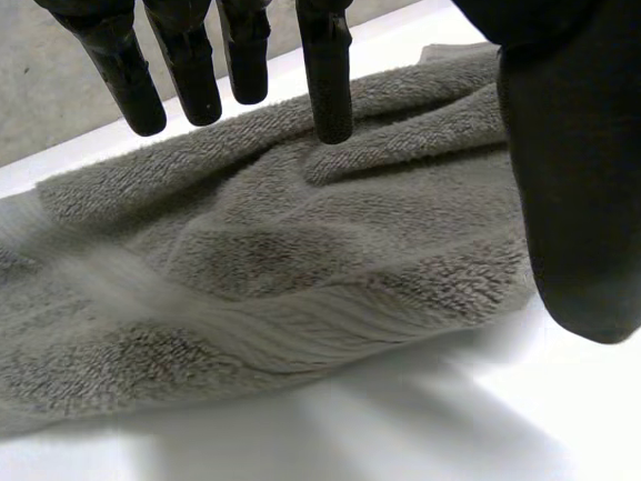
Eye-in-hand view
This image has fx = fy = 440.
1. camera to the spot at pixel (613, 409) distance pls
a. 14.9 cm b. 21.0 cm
b. 21.0 cm
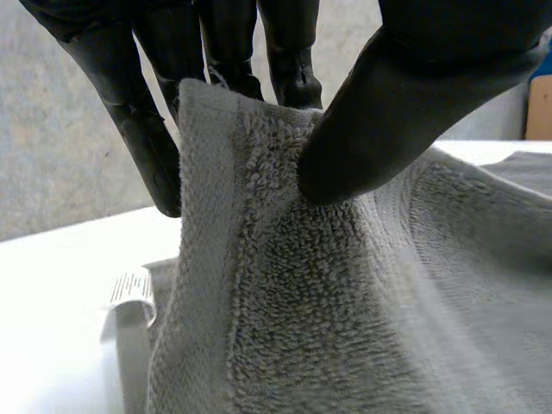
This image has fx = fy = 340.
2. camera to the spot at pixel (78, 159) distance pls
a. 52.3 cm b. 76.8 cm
a. 52.3 cm
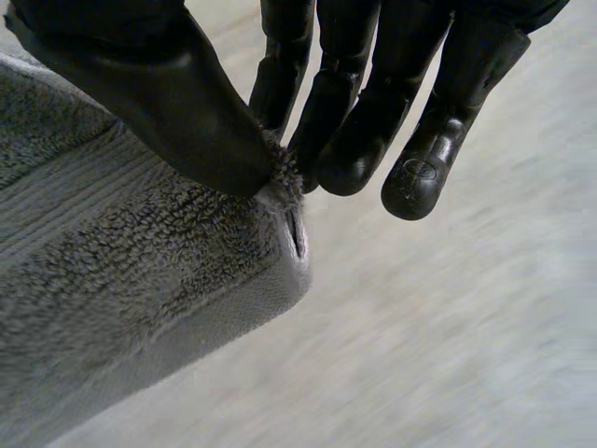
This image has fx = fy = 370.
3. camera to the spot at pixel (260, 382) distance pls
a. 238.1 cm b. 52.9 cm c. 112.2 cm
b. 52.9 cm
